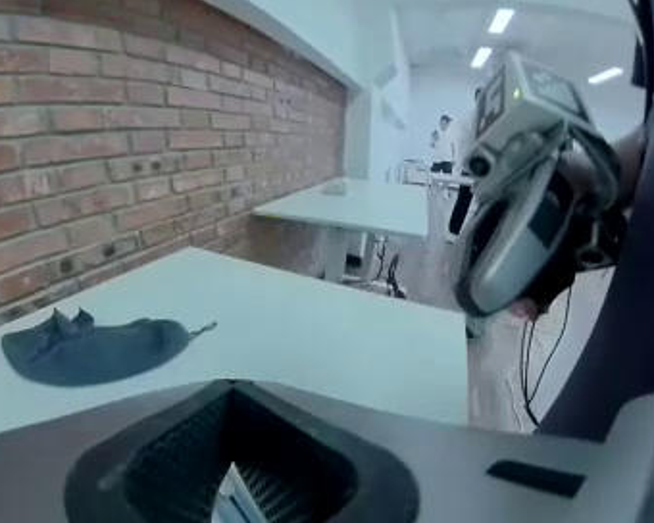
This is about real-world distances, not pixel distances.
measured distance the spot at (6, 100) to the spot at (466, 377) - 0.778 meters
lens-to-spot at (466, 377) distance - 0.355 meters
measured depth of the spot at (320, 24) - 1.079 meters
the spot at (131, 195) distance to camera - 0.531 meters
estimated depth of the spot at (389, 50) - 1.837 meters
